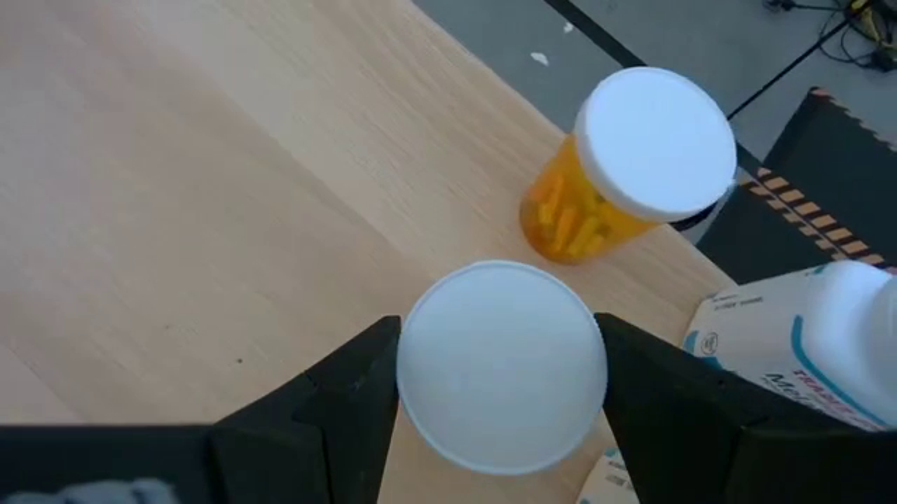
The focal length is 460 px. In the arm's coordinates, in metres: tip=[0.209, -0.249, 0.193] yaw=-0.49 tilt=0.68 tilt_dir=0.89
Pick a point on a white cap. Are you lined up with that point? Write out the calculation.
White cap: at (502, 359)
Going straight down, the gripper lands at: (494, 331)
Gap right in the picture: about -0.002 m
Gap up in the picture: about -0.007 m
Picture right, in the arm's axes = (cos(yaw), sin(yaw)) = (cos(-0.49), sin(-0.49)) = (0.882, -0.471)
Picture up, in the arm's axes = (-sin(yaw), cos(yaw)) = (0.471, 0.882)
Move = gap right * picture right + gap up * picture up = -0.002 * (0.882, -0.471) + (-0.007) * (0.471, 0.882) = (-0.005, -0.005) m
Goal = tip + move = (0.209, -0.249) + (-0.005, -0.005) = (0.204, -0.254) m
Length of the move = sqrt((-0.005)^2 + (-0.005)^2) = 0.007 m
Lined up (within 0.02 m)? 0.007 < 0.02, so yes
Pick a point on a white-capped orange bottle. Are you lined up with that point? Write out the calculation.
White-capped orange bottle: at (639, 170)
Going straight down, the gripper lands at: (494, 331)
Gap right in the picture: about 0.037 m
Gap up in the picture: about 0.043 m
Picture right, in the arm's axes = (cos(yaw), sin(yaw)) = (cos(-0.49), sin(-0.49)) = (0.882, -0.471)
Picture up, in the arm's axes = (-sin(yaw), cos(yaw)) = (0.471, 0.882)
Move = gap right * picture right + gap up * picture up = 0.037 * (0.882, -0.471) + 0.043 * (0.471, 0.882) = (0.053, 0.020) m
Goal = tip + move = (0.209, -0.249) + (0.053, 0.020) = (0.262, -0.229) m
Length of the move = sqrt(0.053^2 + 0.020^2) = 0.057 m
Lined up (within 0.02 m)? 0.057 >= 0.02, so no
